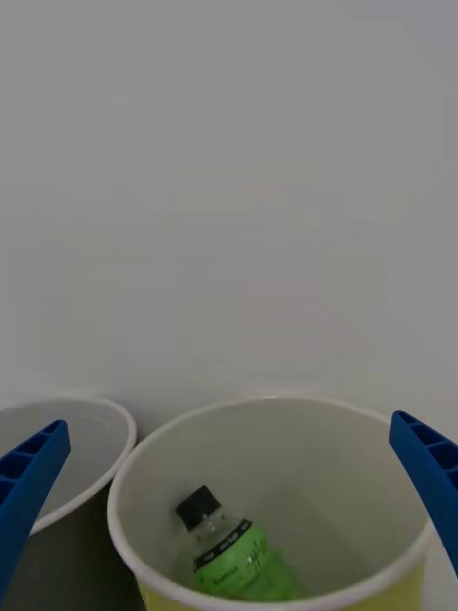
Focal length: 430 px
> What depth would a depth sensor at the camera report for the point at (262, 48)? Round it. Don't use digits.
eleven inches
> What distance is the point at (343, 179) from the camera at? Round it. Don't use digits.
twelve inches
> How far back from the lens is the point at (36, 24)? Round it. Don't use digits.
thirteen inches
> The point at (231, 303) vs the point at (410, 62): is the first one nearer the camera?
no
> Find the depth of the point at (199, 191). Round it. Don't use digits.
thirteen inches
